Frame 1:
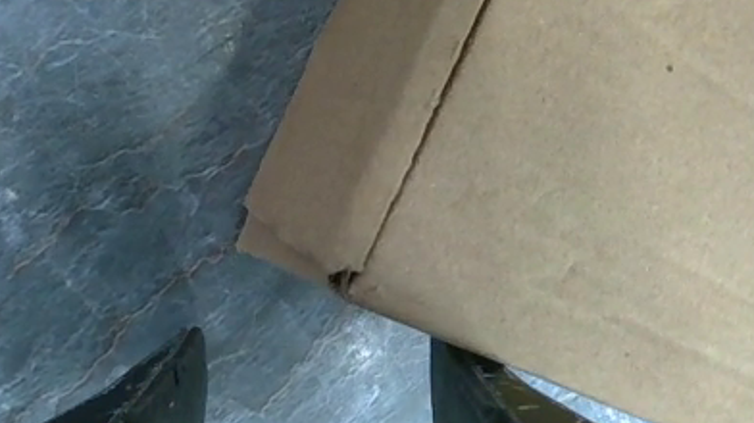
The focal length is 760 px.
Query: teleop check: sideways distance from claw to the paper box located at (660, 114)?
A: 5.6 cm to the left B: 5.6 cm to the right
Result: B
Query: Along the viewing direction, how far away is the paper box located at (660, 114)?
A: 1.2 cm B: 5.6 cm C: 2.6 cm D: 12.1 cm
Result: D
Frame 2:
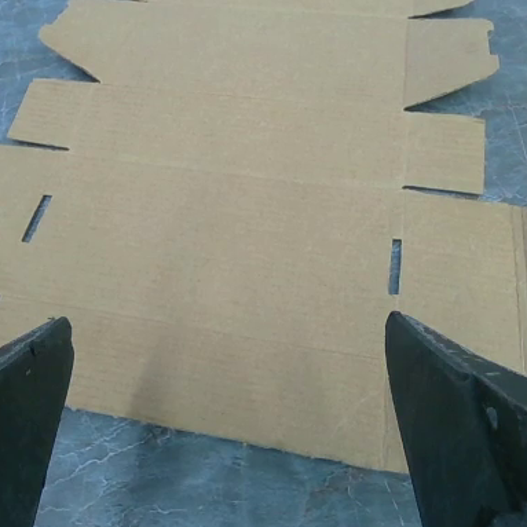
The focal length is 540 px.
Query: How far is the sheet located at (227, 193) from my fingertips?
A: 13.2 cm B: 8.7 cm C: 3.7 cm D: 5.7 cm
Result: A
